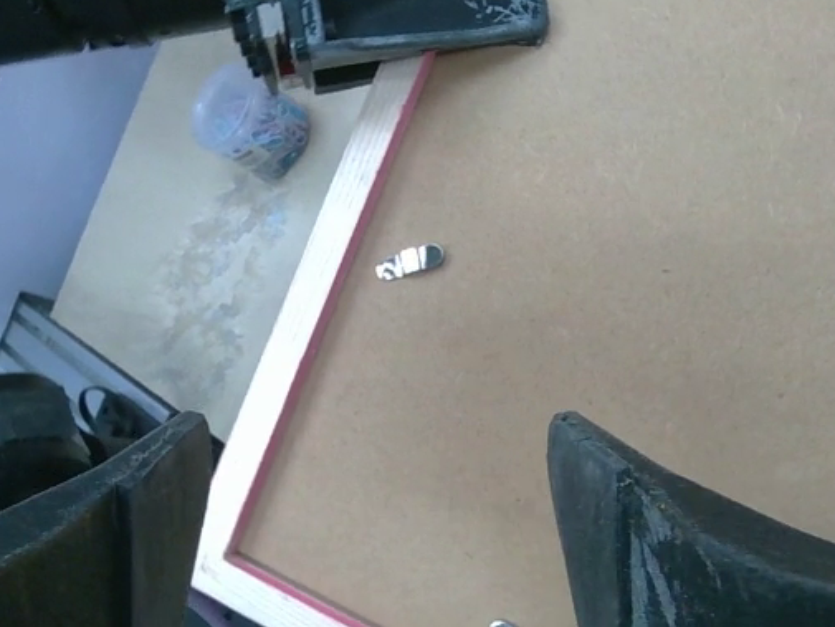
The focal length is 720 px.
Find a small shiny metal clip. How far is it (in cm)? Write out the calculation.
Pixel: (419, 258)
Edge pixels: (375, 272), (443, 251)
Span in the image = √((443 − 375)² + (272 − 251)²) = 71 px
True span ≈ 2.4 cm
Depth = focal length × true span ÷ span in the image = 720 × 2.4 ÷ 71 = 24.3 cm
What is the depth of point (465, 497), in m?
0.23
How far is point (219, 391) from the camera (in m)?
0.48
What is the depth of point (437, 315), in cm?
24.3
